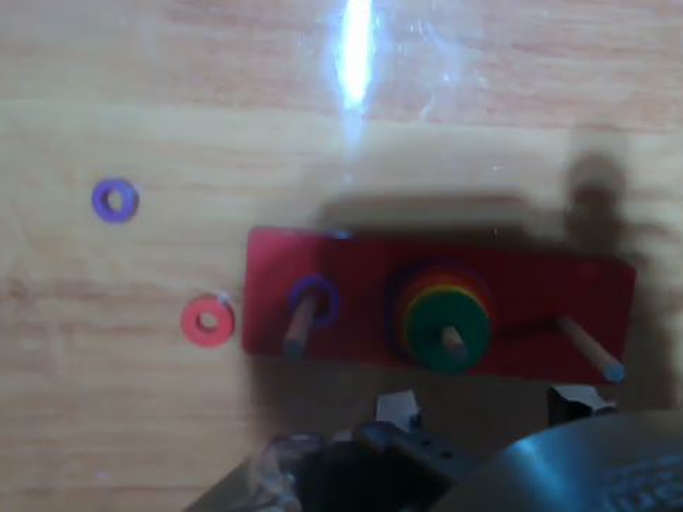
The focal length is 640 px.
1. What's the as-the-crow-flies distance from the point at (13, 461) to the point at (360, 26)? Answer in cm.
Around 26.8 cm, point to point.
2. the depth at the point at (521, 90)? Answer in cm.
28.9 cm from the camera.
3. Is the point at (244, 93) more distant from the camera than 50 cm? (Y/N)
N
4. From where this photo was taken, how far away is the point at (360, 26)? Answer in cm.
I'd say 28.6 cm.
5. What is the distance between the camera and the point at (335, 73)? Answer in cm.
Maybe 28.9 cm.
